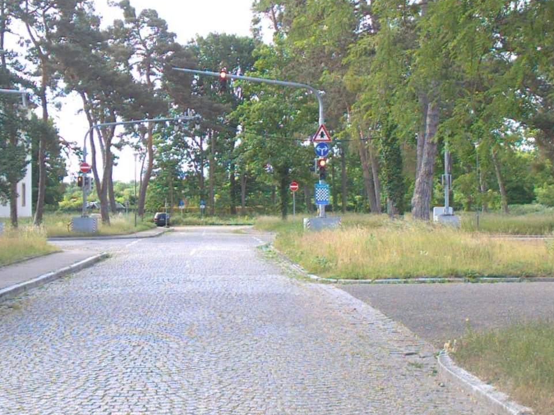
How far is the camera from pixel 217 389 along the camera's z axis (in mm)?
7855

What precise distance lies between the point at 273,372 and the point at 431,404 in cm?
180

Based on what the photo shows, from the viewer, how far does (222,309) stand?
46.3 feet

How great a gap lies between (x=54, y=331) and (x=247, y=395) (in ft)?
15.9

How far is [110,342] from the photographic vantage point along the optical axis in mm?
10573

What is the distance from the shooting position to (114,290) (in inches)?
685

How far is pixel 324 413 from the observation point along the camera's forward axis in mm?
7039

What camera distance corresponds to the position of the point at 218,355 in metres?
9.77

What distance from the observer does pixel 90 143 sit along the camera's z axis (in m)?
63.1

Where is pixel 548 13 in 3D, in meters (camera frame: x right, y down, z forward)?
(2.93, -2.00, 10.25)

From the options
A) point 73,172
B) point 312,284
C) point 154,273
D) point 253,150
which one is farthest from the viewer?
point 253,150

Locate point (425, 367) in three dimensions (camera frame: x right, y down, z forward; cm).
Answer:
(151, 156, 960)

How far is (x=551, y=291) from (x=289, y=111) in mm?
51327

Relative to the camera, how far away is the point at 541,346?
28.0 ft

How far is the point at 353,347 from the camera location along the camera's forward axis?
10494mm

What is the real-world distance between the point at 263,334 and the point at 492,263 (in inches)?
430

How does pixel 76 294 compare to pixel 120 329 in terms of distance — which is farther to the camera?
pixel 76 294

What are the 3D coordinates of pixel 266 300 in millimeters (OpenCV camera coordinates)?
(-174, 1492, 15582)

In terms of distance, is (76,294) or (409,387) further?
(76,294)

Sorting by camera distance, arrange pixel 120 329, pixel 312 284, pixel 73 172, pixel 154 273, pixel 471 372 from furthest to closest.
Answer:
pixel 73 172
pixel 154 273
pixel 312 284
pixel 120 329
pixel 471 372

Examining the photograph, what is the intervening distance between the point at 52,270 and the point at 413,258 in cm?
872

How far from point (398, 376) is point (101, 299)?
8218mm
